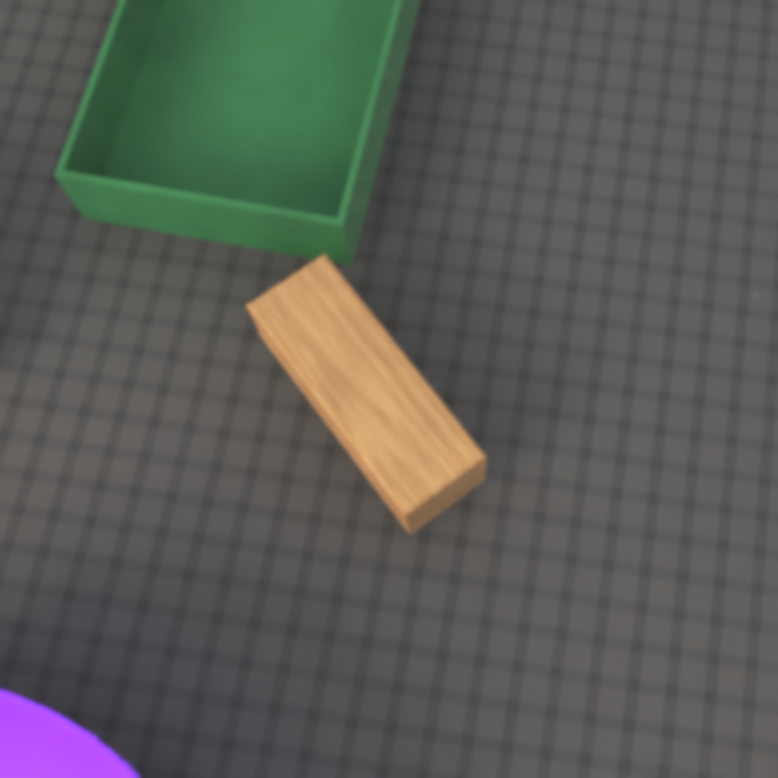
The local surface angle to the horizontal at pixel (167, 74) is 0°.
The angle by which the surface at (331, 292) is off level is 0°.
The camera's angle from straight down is 20°.
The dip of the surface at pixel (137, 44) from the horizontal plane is 89°.
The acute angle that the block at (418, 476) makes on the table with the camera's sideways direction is 54°.
